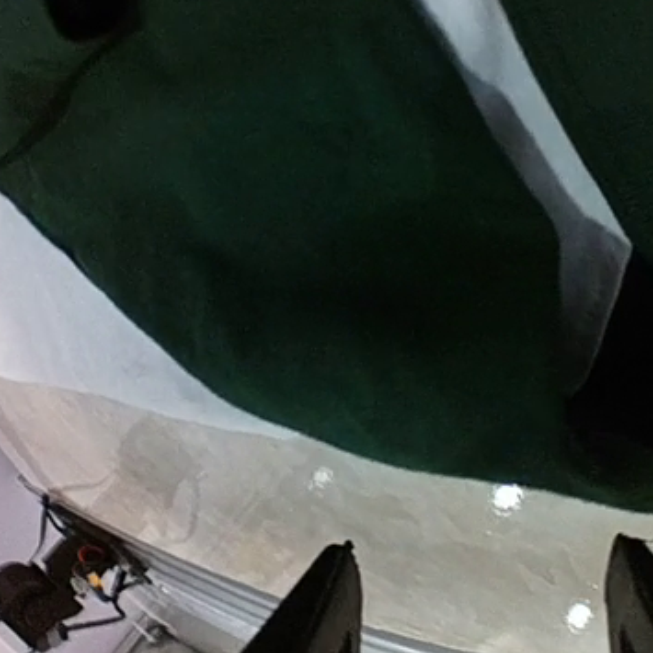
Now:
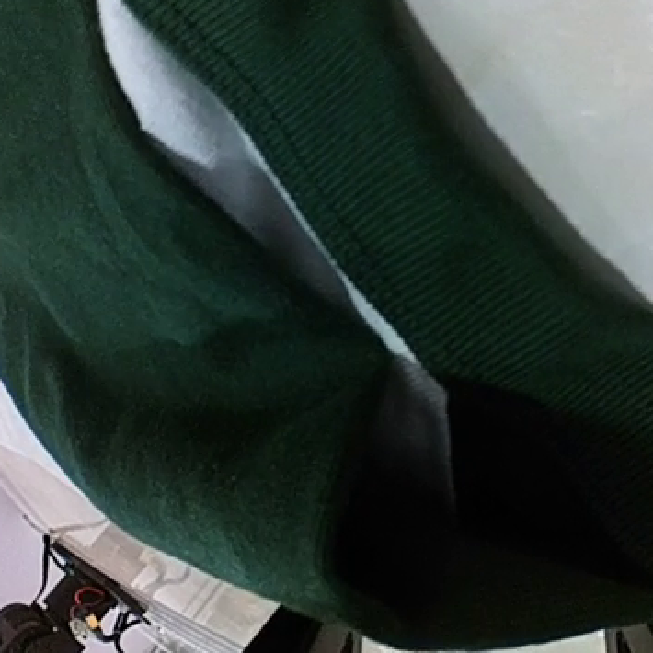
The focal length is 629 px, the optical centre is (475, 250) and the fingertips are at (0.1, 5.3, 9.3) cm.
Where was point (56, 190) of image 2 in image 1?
[282, 53]
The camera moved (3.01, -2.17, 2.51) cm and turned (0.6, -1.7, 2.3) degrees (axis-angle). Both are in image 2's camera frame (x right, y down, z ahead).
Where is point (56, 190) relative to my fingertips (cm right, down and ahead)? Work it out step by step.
Match in image 1: (282, 53)
Lens distortion: too large to triangulate
Depth ≈ 8.4 cm
Right of the camera ≈ -6.7 cm
Down from the camera ≈ -1.0 cm
From the fingertips = (right, down, depth) - fingertips = (-6.7, -1.0, 8.4) - (0.1, 5.3, 9.3) = (-6.8, -6.3, -0.9) cm
If I closed now, would that point be between the fingertips? no
